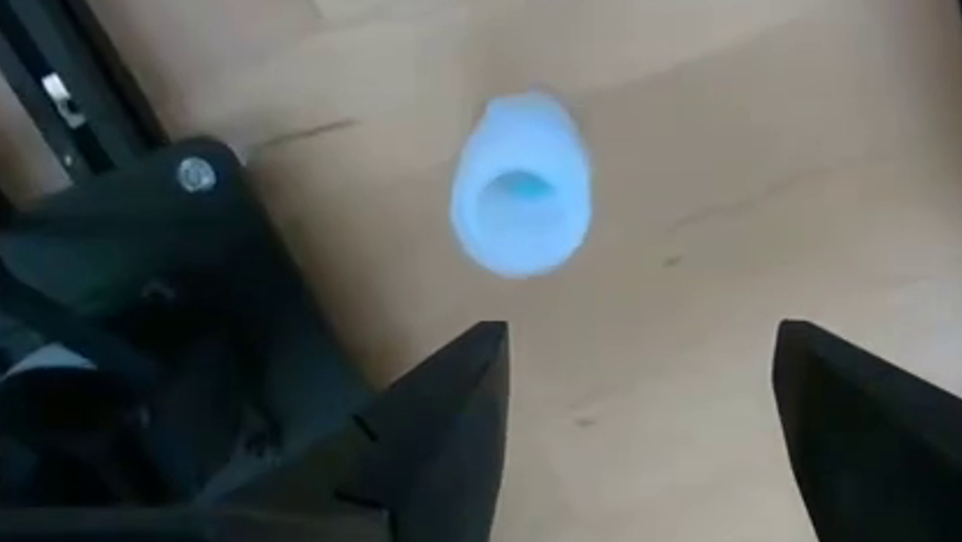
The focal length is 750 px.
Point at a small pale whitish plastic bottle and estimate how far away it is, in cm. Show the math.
Position in the image: (521, 191)
Opposite edges: (454, 186), (589, 186)
Span in the image = 589 - 454 = 135 px
True span: about 3.0 cm
Distance = focal length * true span / span in the image = 750 * 3.0 / 135 = 16.7 cm
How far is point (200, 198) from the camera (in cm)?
20.3
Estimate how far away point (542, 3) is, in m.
0.212
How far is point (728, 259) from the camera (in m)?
0.241
